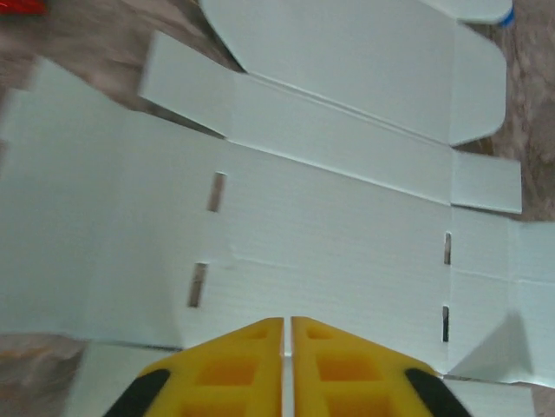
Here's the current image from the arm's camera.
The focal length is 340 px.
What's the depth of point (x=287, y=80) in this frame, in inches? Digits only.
7.6

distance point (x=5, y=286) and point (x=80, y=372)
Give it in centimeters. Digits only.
4.6

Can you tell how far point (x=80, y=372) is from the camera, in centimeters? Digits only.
13.8

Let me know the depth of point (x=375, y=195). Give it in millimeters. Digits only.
200

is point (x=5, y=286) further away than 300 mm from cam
nope

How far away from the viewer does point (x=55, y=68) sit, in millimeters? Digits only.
154

